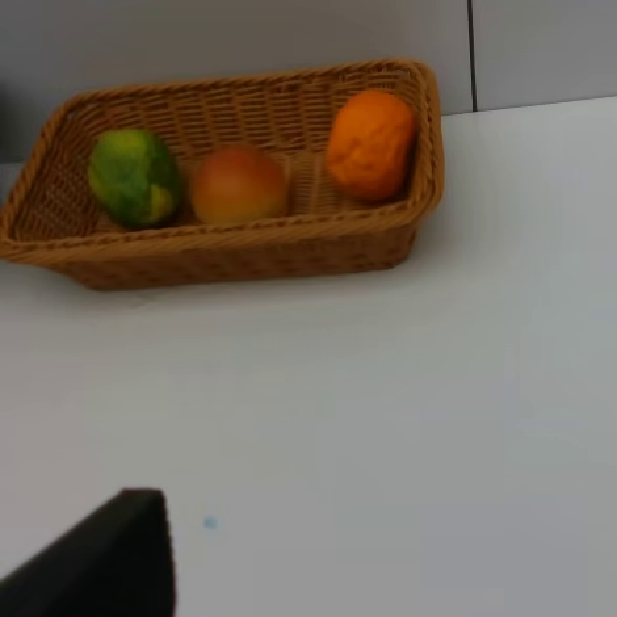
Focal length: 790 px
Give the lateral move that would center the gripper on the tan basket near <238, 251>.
About 0.119 meters to the left, I think.

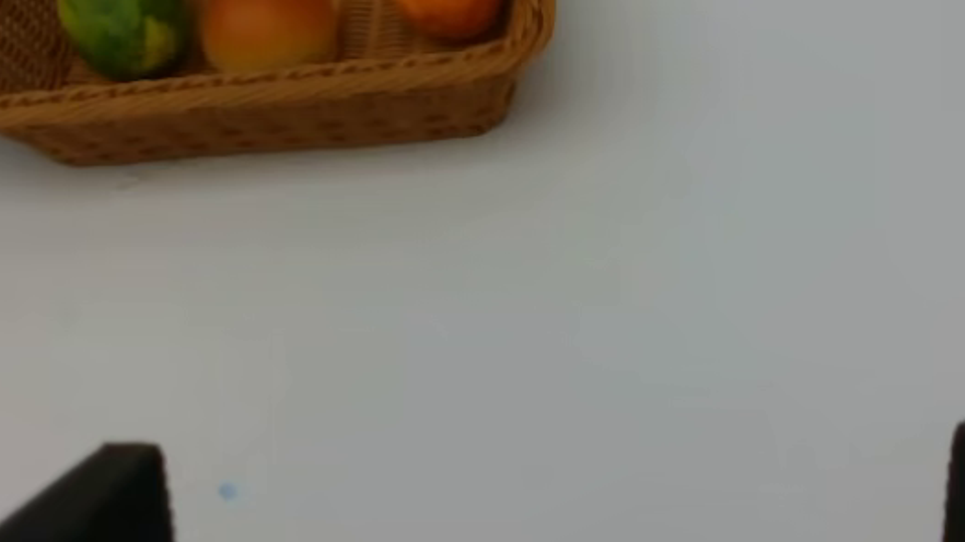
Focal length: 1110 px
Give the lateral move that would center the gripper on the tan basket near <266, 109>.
About 0.119 meters to the left, I think.

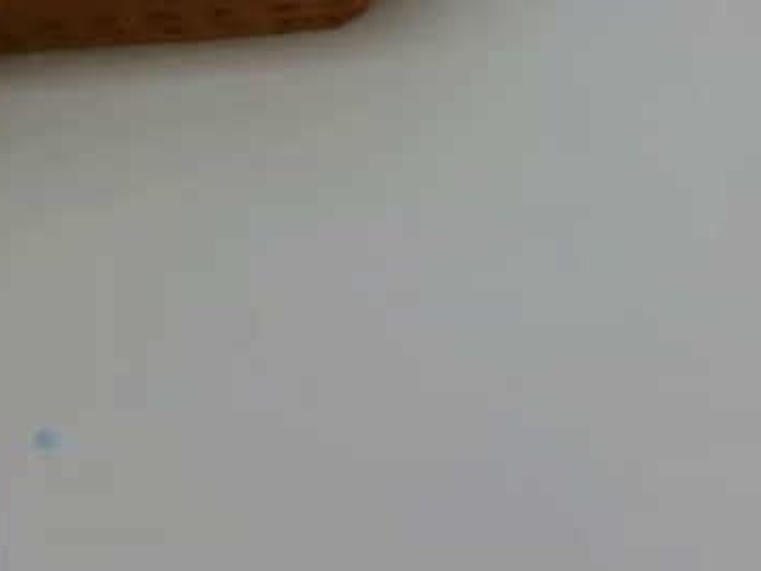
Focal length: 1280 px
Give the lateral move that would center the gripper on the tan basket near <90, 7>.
About 0.121 meters to the left, I think.

